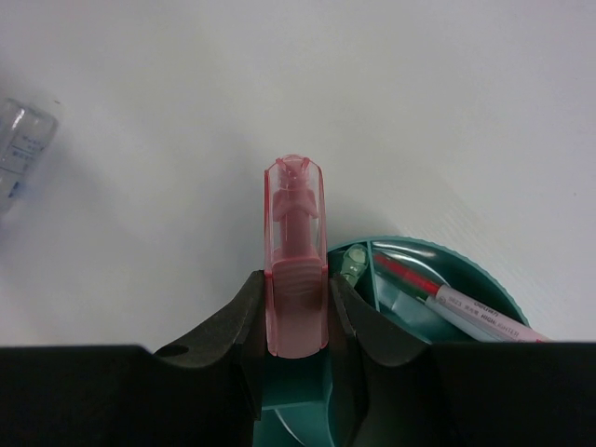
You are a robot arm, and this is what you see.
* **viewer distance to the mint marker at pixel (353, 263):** 17.1 centimetres.
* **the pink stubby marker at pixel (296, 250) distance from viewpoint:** 13.3 centimetres.
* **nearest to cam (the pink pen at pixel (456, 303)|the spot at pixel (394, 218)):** The pink pen at pixel (456, 303).
